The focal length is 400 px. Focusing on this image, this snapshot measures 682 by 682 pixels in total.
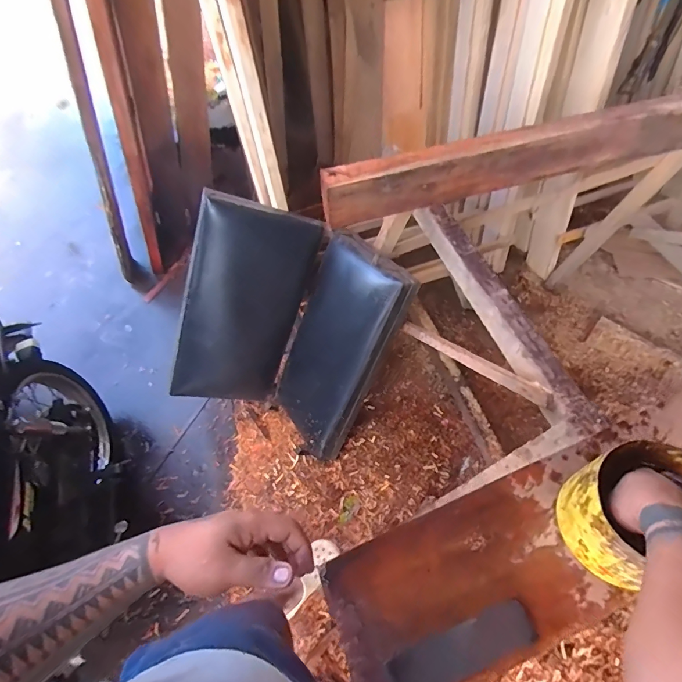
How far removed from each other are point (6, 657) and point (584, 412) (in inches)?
32.53

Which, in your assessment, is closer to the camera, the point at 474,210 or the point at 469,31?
the point at 469,31

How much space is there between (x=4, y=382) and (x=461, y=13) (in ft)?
6.209

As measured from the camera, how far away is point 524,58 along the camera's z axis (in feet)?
4.117

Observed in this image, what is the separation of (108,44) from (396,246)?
101.9 cm

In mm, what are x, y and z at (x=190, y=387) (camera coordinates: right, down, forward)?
(-509, 158, 1338)

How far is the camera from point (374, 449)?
4.625ft

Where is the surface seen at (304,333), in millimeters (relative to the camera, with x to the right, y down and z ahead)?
(-124, -27, 1349)

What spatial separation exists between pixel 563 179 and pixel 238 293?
4.051ft

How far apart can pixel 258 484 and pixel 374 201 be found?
1017 mm

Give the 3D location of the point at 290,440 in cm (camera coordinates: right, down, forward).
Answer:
(-18.3, 36.3, 144.4)

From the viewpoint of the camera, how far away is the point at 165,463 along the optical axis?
1.448 meters

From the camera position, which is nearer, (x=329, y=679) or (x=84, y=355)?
(x=329, y=679)

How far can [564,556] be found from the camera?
560mm

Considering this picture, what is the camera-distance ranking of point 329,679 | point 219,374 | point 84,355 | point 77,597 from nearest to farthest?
point 77,597, point 329,679, point 219,374, point 84,355

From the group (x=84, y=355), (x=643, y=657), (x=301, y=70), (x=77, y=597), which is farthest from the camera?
(x=301, y=70)

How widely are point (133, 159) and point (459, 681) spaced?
1.600 m

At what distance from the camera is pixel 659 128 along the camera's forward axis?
1.019 metres

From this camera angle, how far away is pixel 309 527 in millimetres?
1290

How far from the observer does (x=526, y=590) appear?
0.547 metres

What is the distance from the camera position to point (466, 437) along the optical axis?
53.97 inches

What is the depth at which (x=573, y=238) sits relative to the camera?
1.599 metres

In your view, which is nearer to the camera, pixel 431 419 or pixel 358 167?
pixel 358 167
